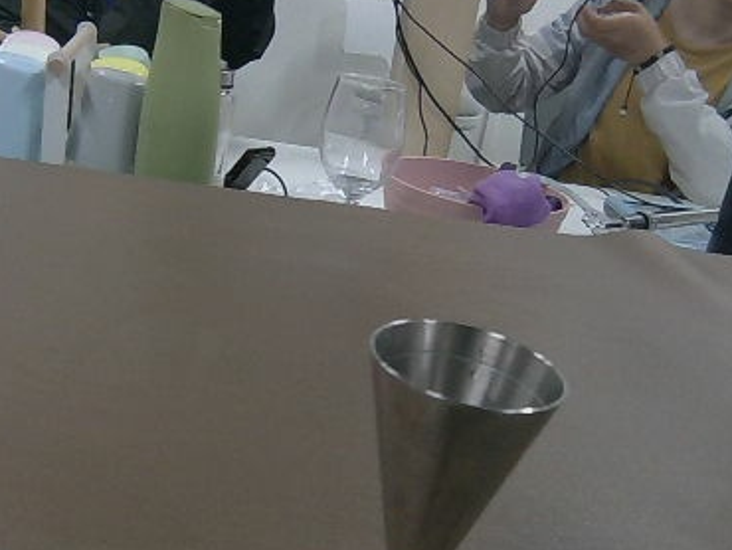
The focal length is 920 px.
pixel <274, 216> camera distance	70.5 cm
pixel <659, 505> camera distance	40.3 cm
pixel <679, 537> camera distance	38.2 cm
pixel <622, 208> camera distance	129.3 cm
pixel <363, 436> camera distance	41.2 cm
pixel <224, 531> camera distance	32.7 cm
